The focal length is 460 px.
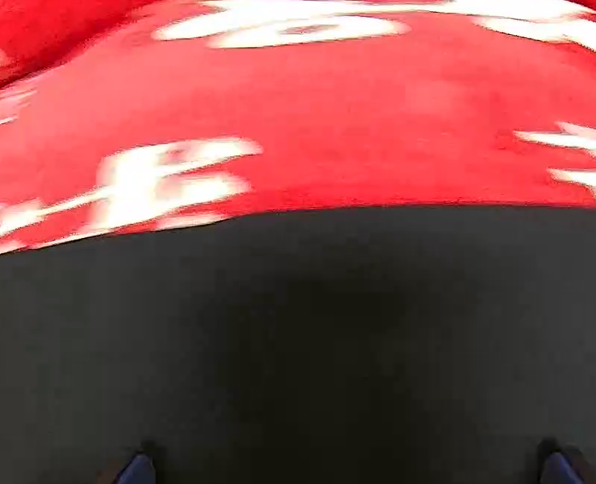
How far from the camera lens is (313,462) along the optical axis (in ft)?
0.372

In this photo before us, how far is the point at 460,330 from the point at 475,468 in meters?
0.042

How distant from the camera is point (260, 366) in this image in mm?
128

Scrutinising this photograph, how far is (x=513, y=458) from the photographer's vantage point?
0.358 ft

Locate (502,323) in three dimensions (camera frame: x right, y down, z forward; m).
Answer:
(0.063, 0.024, 0.130)

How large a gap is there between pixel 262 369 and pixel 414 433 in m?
0.047

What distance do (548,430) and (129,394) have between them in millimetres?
126

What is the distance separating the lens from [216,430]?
0.391ft

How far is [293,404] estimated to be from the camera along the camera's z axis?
0.401ft

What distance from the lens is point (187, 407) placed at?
0.123 m

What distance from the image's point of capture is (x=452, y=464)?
110 mm

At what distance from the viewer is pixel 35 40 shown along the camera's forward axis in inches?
13.64

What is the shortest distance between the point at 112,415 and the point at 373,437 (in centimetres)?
7.7

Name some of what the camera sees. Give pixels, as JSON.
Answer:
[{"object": "red blanket", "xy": [358, 114]}]

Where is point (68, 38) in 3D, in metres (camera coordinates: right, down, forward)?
(-0.211, -0.194, 0.354)
